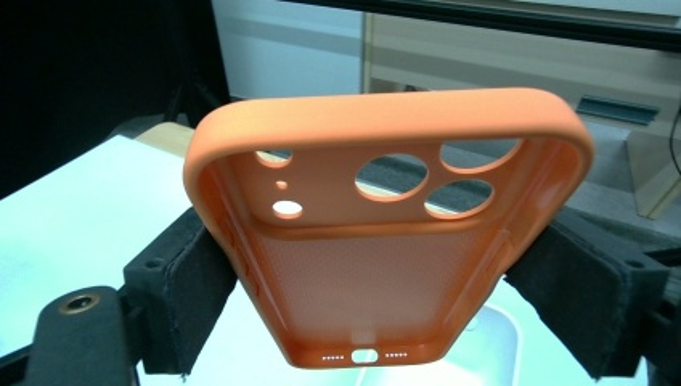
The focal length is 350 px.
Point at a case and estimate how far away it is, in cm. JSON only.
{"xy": [386, 266], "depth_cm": 9.5}
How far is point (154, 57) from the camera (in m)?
1.342
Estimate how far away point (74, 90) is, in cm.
110.1
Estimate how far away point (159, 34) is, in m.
1.328
